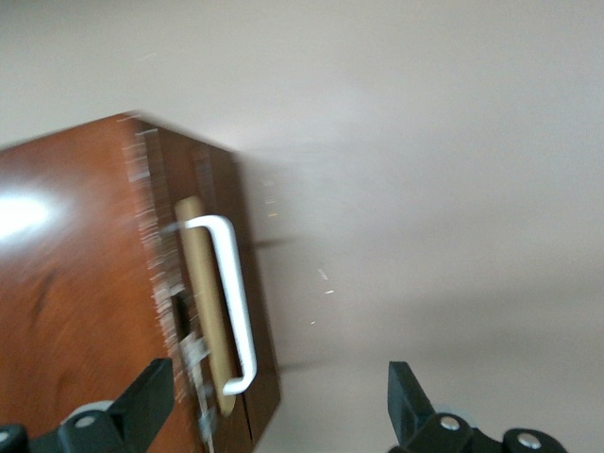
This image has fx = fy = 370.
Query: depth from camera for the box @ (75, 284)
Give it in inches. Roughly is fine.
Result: 12 inches or so.
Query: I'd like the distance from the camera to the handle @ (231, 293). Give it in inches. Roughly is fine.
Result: Roughly 13 inches from the viewpoint.
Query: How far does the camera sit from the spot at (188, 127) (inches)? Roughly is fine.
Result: 20 inches from the camera.
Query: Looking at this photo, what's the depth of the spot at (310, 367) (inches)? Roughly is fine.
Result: Maybe 19 inches.
